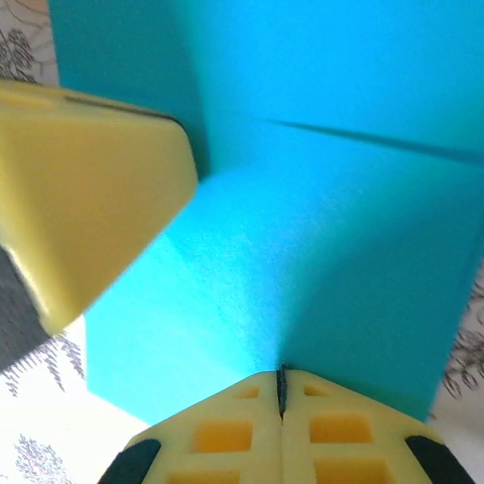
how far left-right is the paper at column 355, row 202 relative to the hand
1.3 cm right or so.
